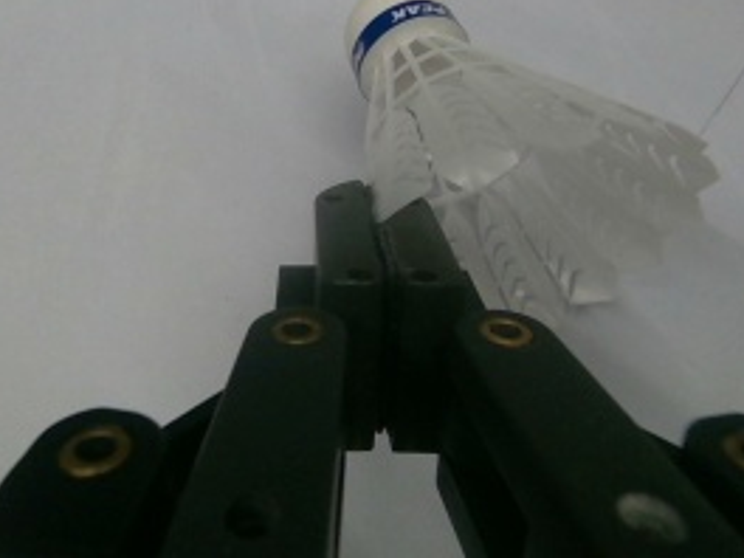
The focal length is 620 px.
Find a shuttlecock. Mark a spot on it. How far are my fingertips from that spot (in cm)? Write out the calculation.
Where the fingertips would meet: pixel (365, 255), depth ~ 11.2 cm
Shuttlecock: pixel (562, 178), depth ~ 12.5 cm
Ahead = object depth - fingertip depth = 12.5 - 11.2 = 1.3 cm
Right of the fingertips ~ 4.1 cm
Down from the fingertips ~ -1.5 cm
Distance = sqrt(ahead**2 + right**2 + down**2) = sqrt(1.3**2 + 4.1**2 + (-1.5)**2) = 4.6 cm
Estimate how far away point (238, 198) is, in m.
0.154
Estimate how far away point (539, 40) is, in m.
0.159
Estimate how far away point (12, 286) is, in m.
0.154
